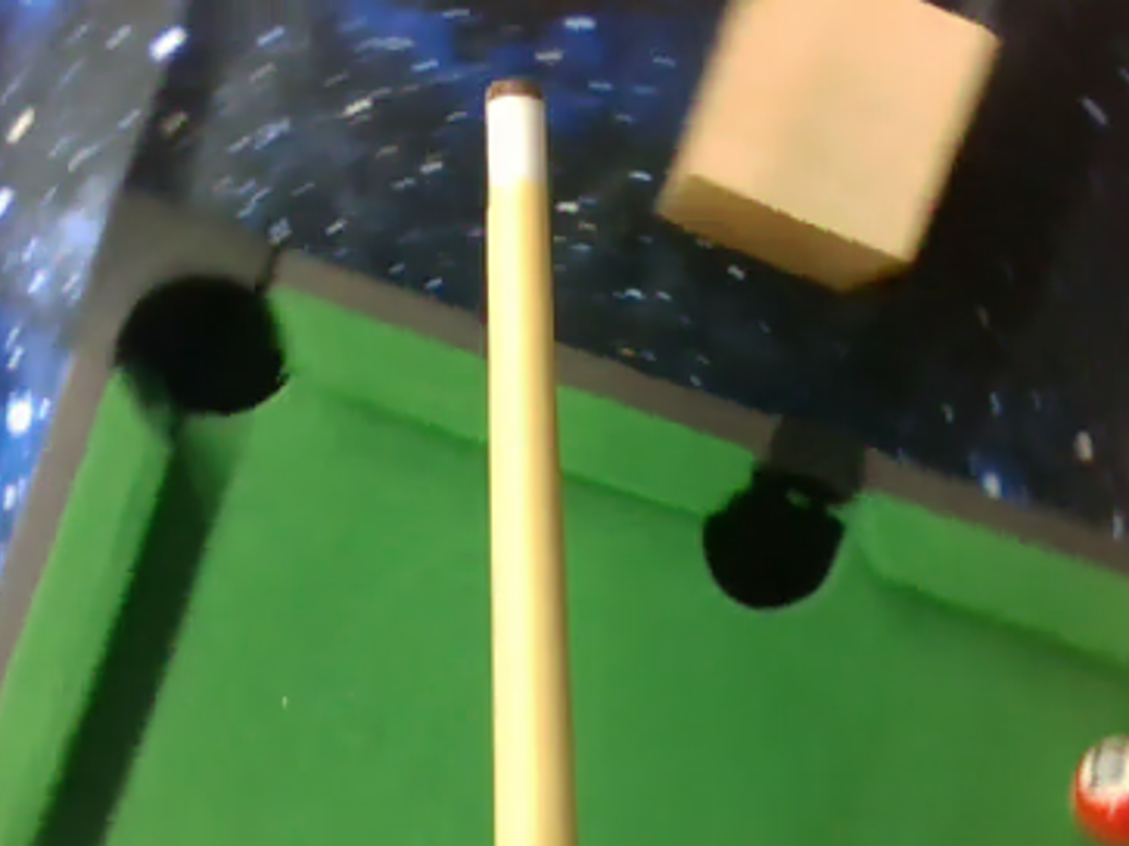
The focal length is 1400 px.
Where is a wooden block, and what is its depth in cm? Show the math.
Position in the image: (841, 88)
Endpoints: (703, 75), (946, 172)
Size in pixels = √((946 − 703)² + (172 − 75)²) = 262 px
True size ≈ 6.4 cm
Distance = focal length × true size / size in pixels = 1400 × 6.4 / 262 = 34.2 cm
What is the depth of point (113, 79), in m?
0.39
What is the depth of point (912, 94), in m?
0.34
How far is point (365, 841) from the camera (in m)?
0.35
